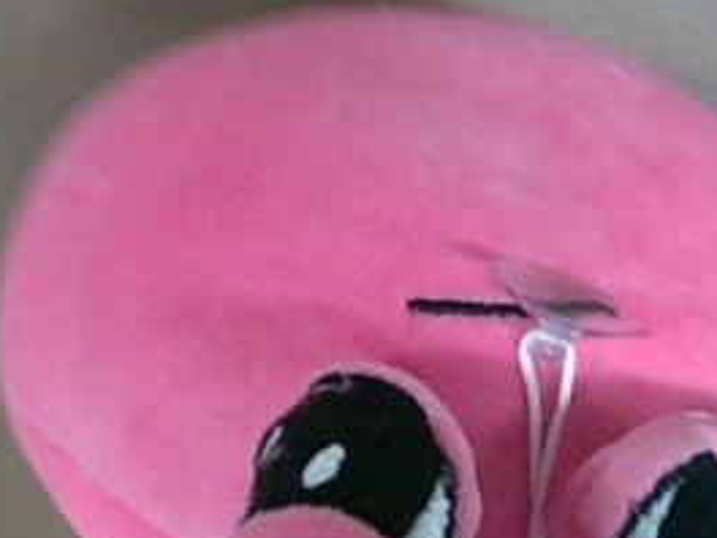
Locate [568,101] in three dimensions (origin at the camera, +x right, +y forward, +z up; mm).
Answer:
(55, 268, 43)

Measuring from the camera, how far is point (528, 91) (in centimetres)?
26.5

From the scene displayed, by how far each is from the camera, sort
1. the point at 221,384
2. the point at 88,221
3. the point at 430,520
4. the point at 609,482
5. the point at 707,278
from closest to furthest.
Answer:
the point at 430,520 → the point at 609,482 → the point at 221,384 → the point at 707,278 → the point at 88,221

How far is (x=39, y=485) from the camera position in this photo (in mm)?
340

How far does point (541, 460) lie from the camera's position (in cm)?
20.7

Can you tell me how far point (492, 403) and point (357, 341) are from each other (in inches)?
1.29

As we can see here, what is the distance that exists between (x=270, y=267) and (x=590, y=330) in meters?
0.073

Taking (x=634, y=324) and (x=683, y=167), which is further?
(x=683, y=167)

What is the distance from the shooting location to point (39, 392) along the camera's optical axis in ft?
0.938

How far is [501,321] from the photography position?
227mm

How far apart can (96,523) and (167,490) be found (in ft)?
0.095

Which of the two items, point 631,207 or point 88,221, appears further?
point 88,221

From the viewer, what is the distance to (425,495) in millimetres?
137

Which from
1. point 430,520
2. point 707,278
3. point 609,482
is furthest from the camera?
point 707,278

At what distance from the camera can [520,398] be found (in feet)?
0.707

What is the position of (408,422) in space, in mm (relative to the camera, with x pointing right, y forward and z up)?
(7, 148, -21)

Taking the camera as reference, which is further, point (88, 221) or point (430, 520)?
point (88, 221)

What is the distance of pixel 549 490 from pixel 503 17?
0.442ft

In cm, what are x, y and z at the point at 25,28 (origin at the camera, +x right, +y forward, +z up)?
(-9.0, 28.8, 6.5)

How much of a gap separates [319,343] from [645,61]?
0.408 ft

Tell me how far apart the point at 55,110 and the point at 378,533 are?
202mm

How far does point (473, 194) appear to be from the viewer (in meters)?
0.244

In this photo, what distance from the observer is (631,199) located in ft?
0.826
